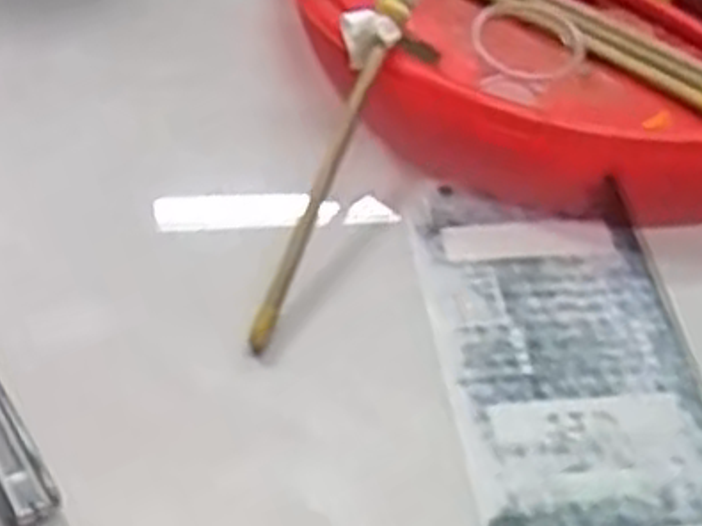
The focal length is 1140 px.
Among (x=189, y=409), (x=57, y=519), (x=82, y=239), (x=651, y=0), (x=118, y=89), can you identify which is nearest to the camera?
(x=57, y=519)

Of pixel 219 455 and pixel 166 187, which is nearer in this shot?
pixel 219 455

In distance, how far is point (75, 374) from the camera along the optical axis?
33.3 centimetres

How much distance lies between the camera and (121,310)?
349 millimetres

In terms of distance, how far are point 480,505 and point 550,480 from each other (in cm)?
2.3

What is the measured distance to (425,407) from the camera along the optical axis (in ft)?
1.100

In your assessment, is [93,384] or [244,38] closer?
[93,384]

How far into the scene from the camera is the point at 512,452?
33.0 cm

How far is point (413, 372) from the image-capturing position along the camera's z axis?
34.2 cm

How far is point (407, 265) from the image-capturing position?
368 mm

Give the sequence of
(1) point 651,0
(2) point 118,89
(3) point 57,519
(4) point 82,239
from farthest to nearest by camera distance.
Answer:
(1) point 651,0 → (2) point 118,89 → (4) point 82,239 → (3) point 57,519

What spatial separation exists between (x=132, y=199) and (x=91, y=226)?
0.018m

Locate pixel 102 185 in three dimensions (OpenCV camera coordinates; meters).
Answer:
(-0.082, -0.026, 0.376)

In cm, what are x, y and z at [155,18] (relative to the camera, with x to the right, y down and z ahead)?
(-7.4, -9.2, 43.0)

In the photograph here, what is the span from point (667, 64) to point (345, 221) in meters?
0.156

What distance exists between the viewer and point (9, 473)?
0.301 metres

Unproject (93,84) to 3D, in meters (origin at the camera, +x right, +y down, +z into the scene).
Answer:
(-0.091, -0.063, 0.401)

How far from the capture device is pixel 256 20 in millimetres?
438

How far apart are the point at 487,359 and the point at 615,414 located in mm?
41

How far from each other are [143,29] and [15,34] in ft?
0.154

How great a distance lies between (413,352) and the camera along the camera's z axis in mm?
347

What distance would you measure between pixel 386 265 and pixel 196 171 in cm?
7.5

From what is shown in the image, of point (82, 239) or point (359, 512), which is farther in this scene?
point (82, 239)
